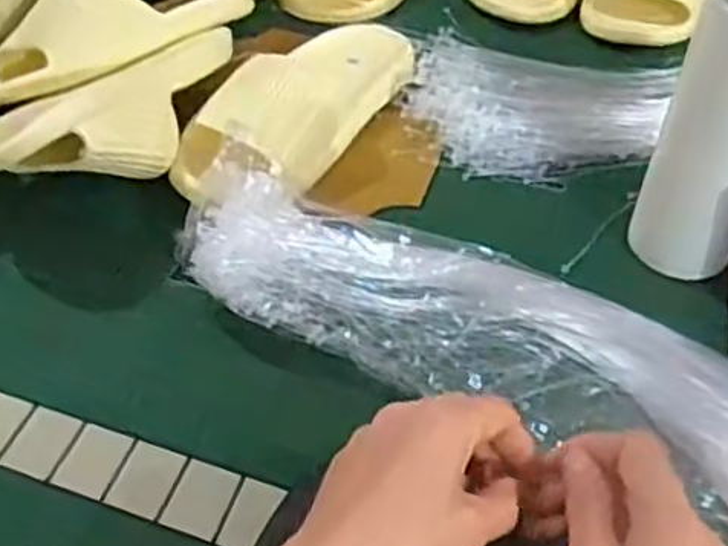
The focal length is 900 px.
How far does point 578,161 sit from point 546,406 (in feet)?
0.769

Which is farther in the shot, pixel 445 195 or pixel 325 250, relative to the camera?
pixel 445 195

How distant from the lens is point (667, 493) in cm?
37.8

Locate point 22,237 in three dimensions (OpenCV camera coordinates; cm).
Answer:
(-23.2, -2.4, 59.8)

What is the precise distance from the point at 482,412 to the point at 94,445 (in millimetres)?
213

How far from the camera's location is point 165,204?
0.621m

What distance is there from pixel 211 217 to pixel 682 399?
11.02 inches

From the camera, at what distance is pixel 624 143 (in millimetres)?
680

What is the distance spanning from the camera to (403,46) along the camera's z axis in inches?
29.04

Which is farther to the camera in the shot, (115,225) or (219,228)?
(115,225)

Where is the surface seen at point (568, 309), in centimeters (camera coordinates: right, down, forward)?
(11.6, 2.0, 53.1)

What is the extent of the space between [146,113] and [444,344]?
24.5cm

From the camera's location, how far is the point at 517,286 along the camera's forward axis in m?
0.542

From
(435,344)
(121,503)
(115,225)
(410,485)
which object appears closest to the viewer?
(410,485)

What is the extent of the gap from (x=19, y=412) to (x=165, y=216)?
18.5cm

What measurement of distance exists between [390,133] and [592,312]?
226mm

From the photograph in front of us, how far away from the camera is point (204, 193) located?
0.535 metres

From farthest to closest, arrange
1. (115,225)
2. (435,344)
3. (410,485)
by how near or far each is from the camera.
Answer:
(115,225) → (435,344) → (410,485)

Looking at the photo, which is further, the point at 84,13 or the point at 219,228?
the point at 84,13

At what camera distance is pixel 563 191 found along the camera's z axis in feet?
2.172

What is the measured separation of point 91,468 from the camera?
470 mm

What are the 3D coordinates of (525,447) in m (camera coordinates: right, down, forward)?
(0.072, 0.079, 0.424)

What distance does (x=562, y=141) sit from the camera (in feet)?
2.208
